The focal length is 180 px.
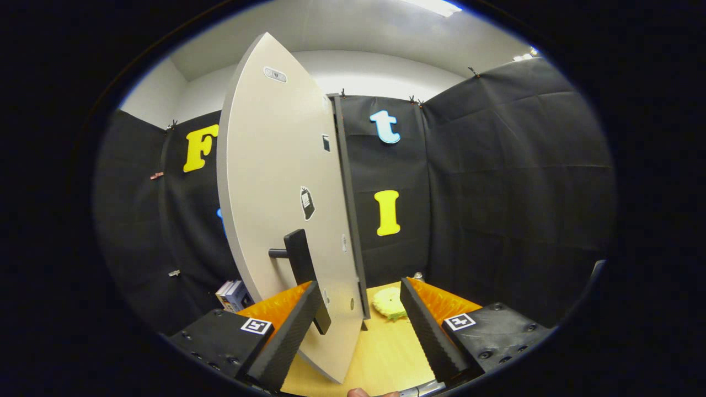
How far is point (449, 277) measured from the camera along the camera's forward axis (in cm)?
90.1

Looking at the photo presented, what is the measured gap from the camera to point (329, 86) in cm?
88.1

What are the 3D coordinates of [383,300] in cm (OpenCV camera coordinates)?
(10.2, 42.5, 61.0)

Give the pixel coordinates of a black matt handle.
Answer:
(302, 264)

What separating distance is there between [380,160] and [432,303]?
0.920m

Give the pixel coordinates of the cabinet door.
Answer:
(276, 182)

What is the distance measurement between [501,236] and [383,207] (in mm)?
627

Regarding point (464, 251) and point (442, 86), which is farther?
point (442, 86)

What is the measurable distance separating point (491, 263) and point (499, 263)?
0.049 metres

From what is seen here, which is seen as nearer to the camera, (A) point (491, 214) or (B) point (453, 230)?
(A) point (491, 214)

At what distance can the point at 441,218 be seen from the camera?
968 millimetres

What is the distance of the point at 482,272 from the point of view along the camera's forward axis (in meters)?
0.672

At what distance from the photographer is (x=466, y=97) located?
629 millimetres

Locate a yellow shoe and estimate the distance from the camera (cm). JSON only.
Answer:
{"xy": [390, 303], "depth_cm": 58.6}

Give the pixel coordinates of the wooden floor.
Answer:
(380, 353)

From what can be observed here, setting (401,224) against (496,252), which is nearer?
(496,252)

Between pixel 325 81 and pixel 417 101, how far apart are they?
0.631m

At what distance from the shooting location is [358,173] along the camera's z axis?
2.998ft

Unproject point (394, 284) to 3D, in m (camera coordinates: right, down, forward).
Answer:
(0.192, 0.471, 0.843)

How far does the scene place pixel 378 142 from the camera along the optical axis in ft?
3.064

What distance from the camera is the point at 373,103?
36.32 inches
